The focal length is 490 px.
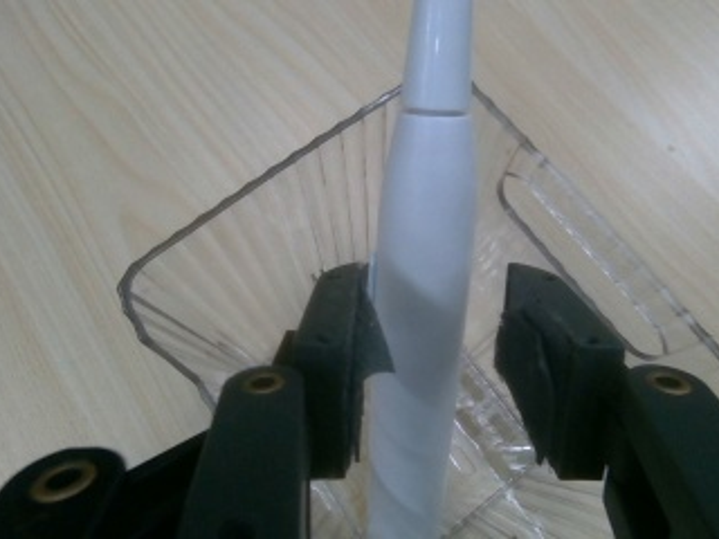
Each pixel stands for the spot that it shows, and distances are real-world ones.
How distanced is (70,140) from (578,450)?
10.12 inches

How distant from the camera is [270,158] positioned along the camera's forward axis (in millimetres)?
238

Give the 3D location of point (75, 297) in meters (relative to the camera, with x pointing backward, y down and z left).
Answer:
(-0.215, 0.012, 0.120)

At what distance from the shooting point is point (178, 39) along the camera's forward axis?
263 millimetres

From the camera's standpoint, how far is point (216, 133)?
0.24m

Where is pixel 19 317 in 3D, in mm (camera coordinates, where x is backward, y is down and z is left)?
(-212, 20, 142)

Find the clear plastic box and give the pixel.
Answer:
[252,225]

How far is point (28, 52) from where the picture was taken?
0.26m

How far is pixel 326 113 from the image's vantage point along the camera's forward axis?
248 mm

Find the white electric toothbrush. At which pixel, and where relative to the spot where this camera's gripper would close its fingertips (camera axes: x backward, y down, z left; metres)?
(425, 293), offset (0.023, -0.002, 0.004)

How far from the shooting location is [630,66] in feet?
0.85

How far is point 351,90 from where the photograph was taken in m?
0.25

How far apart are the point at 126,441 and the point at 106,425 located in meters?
0.01

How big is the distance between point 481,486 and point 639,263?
125 millimetres

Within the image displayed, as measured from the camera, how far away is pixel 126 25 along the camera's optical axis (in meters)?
0.27

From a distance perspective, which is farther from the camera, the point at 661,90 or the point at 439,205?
the point at 661,90

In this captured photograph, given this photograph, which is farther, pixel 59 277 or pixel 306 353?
pixel 59 277

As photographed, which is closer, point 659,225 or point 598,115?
point 659,225

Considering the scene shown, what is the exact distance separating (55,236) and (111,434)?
92mm
